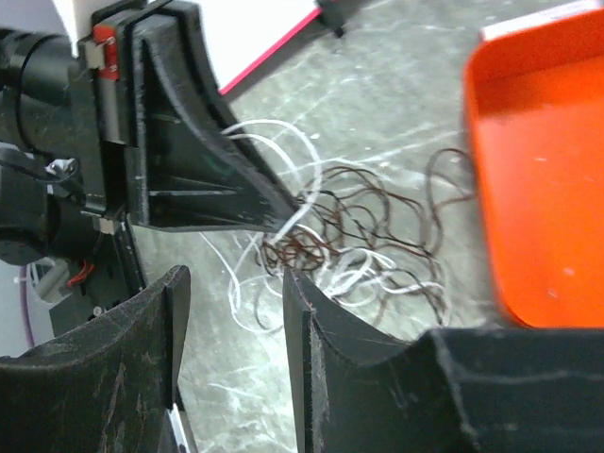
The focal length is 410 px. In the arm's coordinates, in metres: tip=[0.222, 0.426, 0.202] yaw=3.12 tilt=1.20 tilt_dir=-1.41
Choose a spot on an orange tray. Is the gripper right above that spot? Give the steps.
Orange tray: at (554, 77)
Going straight down, the gripper lands at: (350, 312)
Gap right in the image ≈ 0.157 m
Gap up in the image ≈ 0.156 m
Image right, in the arm's axes = (cos(yaw), sin(yaw)) = (cos(3.12), sin(3.12)) = (-1.000, 0.022)
Image up, in the arm's axes = (-sin(yaw), cos(yaw)) = (-0.022, -1.000)
Move = gap right × image right + gap up × image up = 0.157 × (-1.000, 0.022) + 0.156 × (-0.022, -1.000) = (-0.160, -0.153) m
Goal = tip + move = (0.222, 0.426) + (-0.160, -0.153) = (0.062, 0.273) m
Distance to move = √((-0.160)² + (-0.153)²) = 0.221 m
Lined up (within 0.02 m)? 0.221 ≥ 0.02, so no
